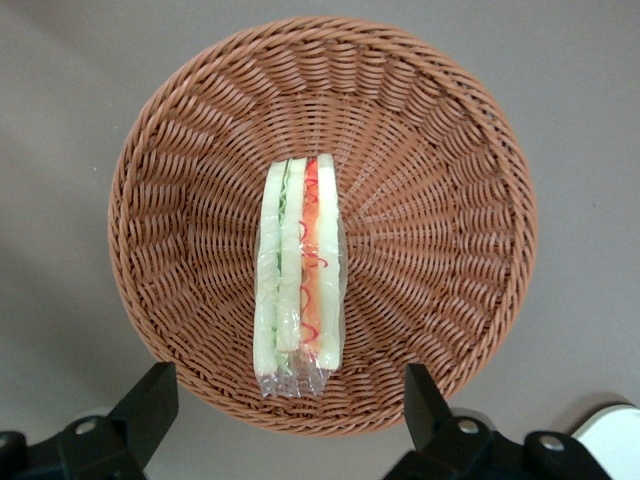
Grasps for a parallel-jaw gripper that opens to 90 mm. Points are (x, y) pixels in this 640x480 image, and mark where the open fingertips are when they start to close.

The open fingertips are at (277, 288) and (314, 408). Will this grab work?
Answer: No

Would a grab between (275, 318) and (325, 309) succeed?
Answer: No

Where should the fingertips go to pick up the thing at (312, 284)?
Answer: [[244, 297], [353, 285]]

